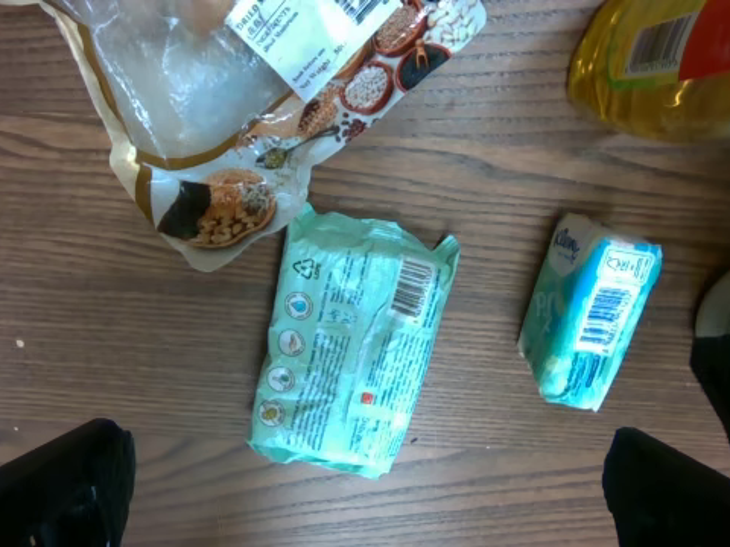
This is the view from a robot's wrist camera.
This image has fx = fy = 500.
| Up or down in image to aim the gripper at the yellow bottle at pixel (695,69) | up |
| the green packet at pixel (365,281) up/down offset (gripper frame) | down by 0.03 m |
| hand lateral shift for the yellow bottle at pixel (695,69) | right by 0.09 m |
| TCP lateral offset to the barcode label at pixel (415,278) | right by 0.02 m |
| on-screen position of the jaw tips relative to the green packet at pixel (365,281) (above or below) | below |
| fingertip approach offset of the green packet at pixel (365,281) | 0.12 m |
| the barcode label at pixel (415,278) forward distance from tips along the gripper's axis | 0.12 m |
